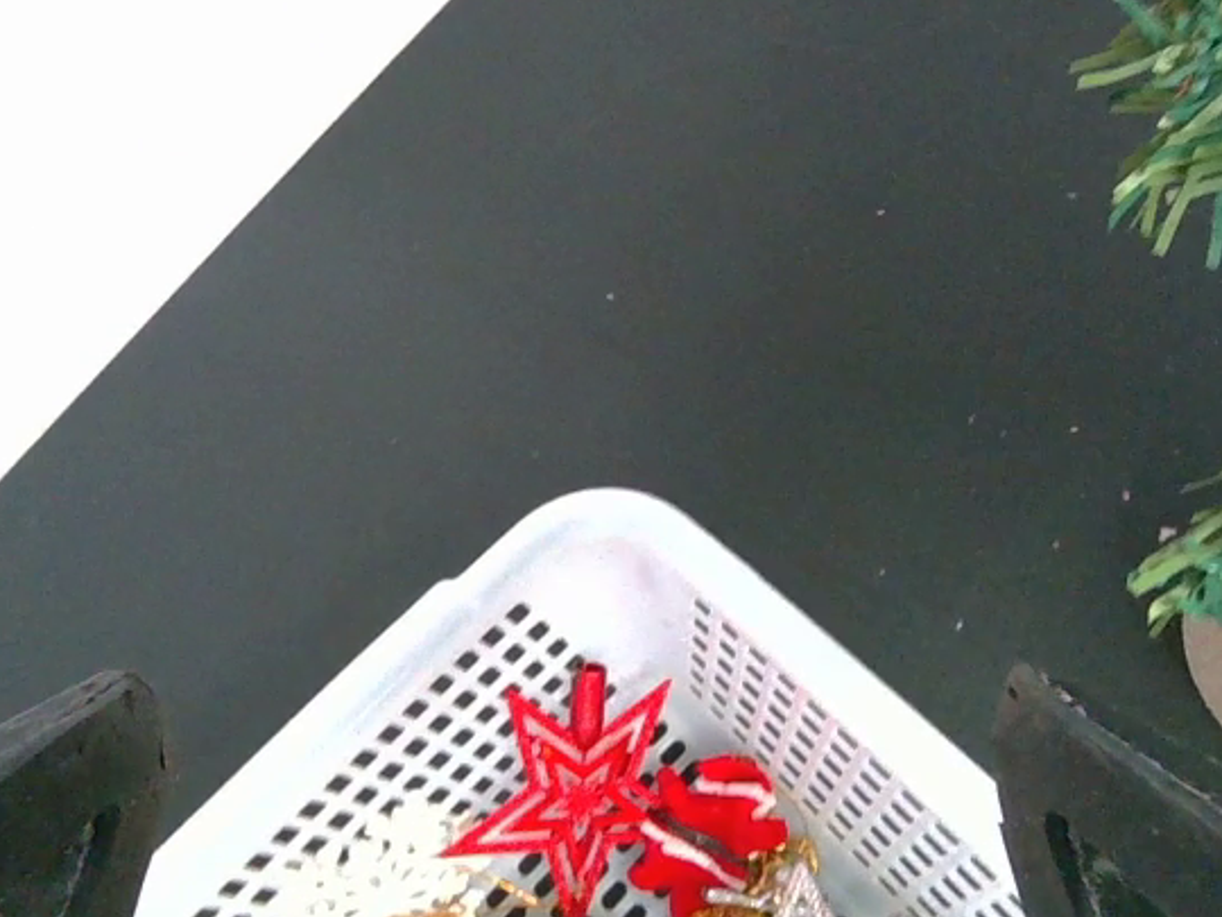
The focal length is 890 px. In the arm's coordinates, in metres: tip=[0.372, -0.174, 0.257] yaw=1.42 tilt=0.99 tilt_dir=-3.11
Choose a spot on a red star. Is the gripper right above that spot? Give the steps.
Red star: at (582, 784)
Spot straight below the gripper: (773, 856)
Error right in the picture ≈ -0.060 m
Error up in the picture ≈ 0.021 m
Picture right, in the arm's axes = (cos(yaw), sin(yaw)) = (cos(1.42), sin(1.42)) = (0.150, 0.989)
Picture up, in the arm's axes = (-sin(yaw), cos(yaw)) = (-0.989, 0.150)
Move = error right × picture right + error up × picture up = -0.060 × (0.150, 0.989) + 0.021 × (-0.989, 0.150) = (-0.030, -0.056) m
New position = tip + move = (0.372, -0.174) + (-0.030, -0.056) = (0.342, -0.230) m
Distance to move = √((-0.030)² + (-0.056)²) = 0.064 m
Lined up (within 0.02 m)? 0.064 ≥ 0.02, so no
